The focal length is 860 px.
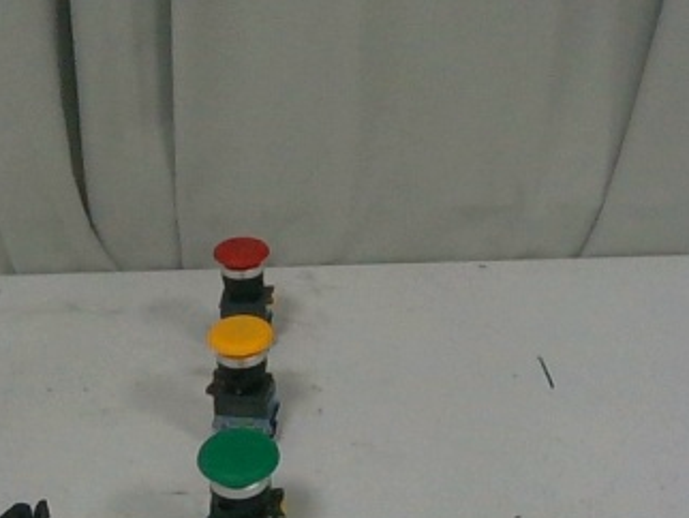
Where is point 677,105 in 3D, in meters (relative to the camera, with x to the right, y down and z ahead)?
(0.240, -0.110, 0.640)

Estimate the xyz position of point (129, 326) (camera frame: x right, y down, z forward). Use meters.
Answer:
(-0.162, 0.051, 0.629)

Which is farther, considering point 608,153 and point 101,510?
point 608,153

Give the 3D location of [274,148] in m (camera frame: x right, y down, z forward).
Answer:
(-0.053, -0.082, 0.644)

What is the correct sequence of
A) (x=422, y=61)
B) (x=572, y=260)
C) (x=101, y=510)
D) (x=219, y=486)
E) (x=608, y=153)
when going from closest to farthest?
(x=219, y=486) < (x=101, y=510) < (x=422, y=61) < (x=608, y=153) < (x=572, y=260)

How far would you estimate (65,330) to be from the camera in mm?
623

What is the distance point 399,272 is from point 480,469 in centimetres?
24.1

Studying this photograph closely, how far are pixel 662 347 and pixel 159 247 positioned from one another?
38.9 cm

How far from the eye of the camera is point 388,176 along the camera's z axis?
0.665 meters

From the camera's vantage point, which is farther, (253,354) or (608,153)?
(608,153)

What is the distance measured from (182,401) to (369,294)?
18.9 cm

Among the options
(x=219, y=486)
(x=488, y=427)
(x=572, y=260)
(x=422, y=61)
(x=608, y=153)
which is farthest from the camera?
(x=572, y=260)

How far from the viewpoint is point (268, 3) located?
584 millimetres

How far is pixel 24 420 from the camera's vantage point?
1.726 ft

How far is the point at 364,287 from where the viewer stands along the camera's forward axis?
68.0 cm

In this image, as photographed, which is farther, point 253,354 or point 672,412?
point 672,412

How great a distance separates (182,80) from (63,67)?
85 millimetres

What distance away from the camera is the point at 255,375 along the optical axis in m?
0.483

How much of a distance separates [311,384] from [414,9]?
264mm

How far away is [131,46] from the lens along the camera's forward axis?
23.19 inches

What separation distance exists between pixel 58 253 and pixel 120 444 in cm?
23.4

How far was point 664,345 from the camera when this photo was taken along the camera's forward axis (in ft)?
2.005

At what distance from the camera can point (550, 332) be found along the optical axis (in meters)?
0.624
